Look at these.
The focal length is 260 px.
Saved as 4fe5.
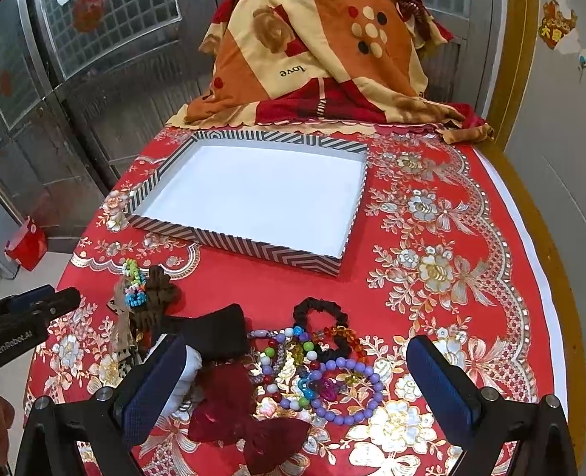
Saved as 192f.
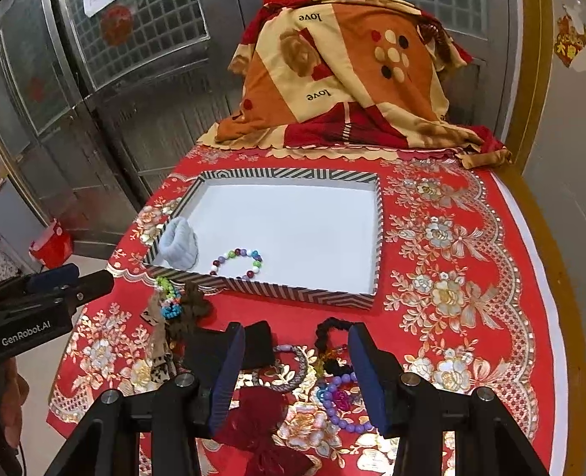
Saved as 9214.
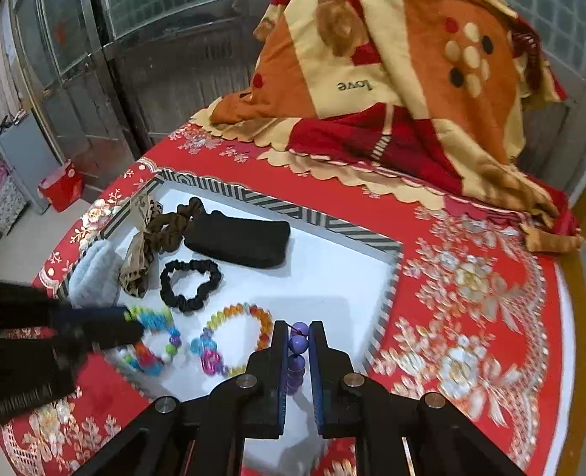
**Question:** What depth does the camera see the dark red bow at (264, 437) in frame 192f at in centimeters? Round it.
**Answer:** 20cm.

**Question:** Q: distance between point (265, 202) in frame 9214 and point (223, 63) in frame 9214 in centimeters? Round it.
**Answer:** 62cm.

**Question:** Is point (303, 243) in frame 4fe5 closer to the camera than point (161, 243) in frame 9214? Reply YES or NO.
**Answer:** NO.

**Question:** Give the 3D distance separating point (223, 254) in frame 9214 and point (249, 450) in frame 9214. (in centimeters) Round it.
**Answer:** 19cm.

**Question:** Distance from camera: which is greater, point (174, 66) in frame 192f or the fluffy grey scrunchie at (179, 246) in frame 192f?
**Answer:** Point (174, 66) in frame 192f.

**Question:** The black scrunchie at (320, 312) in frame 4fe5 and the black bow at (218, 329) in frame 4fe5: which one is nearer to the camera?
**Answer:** The black bow.

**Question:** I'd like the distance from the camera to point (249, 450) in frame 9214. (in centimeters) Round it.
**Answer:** 16cm.

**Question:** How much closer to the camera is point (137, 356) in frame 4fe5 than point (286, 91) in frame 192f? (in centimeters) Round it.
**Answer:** 37cm.

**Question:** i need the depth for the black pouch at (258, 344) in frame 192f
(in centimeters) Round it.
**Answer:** 25cm.

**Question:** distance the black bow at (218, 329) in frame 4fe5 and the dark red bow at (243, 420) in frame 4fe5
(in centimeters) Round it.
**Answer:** 9cm.

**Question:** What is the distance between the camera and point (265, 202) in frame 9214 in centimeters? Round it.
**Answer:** 29cm.

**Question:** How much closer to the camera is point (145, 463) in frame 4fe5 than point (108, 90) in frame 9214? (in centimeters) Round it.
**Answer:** 64cm.

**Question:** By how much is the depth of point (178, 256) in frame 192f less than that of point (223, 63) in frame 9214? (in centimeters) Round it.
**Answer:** 29cm.

